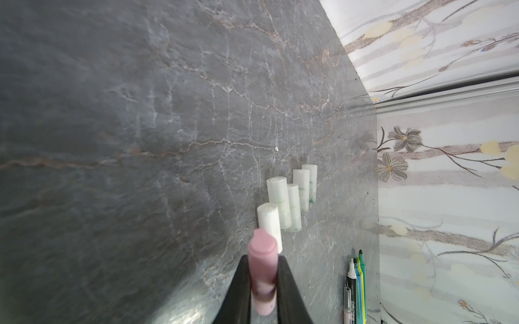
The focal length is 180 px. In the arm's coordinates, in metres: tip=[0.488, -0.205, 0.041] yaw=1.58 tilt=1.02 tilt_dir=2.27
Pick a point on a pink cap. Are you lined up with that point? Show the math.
Pink cap: at (262, 270)
Going straight down, the gripper lands at: (229, 252)
Offset right in the image ≈ -0.016 m (as if seen from straight overhead; perspective puts the point's pixel right of the landing spot)
Offset up in the image ≈ 0.006 m (as if seen from straight overhead; perspective puts the point's pixel below the landing spot)
Image right, in the arm's axes = (cos(yaw), sin(yaw)) = (cos(1.58), sin(1.58)) = (-0.009, 1.000)
Image up, in the arm's axes = (-sin(yaw), cos(yaw)) = (-1.000, -0.009)
Move = offset right × image right + offset up × image up = -0.016 × (-0.009, 1.000) + 0.006 × (-1.000, -0.009) = (-0.006, -0.016) m
Goal = tip + move = (0.488, -0.205) + (-0.006, -0.016) = (0.482, -0.221) m
Length of the move = √((-0.006)² + (-0.016)²) = 0.017 m
Lined up (within 0.02 m)? 0.017 < 0.02, so yes
